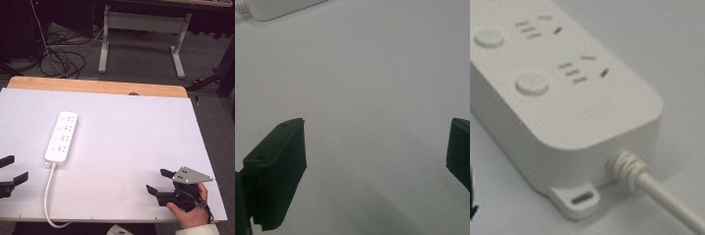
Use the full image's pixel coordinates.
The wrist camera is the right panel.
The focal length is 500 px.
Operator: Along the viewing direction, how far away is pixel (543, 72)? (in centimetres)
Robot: Approximately 24.0 cm.
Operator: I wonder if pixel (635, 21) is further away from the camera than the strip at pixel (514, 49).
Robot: Yes.
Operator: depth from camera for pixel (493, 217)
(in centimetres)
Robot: Approximately 21.2 cm.
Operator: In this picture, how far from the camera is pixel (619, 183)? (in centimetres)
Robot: Approximately 23.6 cm.
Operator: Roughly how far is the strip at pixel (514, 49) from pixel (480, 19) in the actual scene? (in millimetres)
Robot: Approximately 32 mm.
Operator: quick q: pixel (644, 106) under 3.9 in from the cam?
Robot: No.
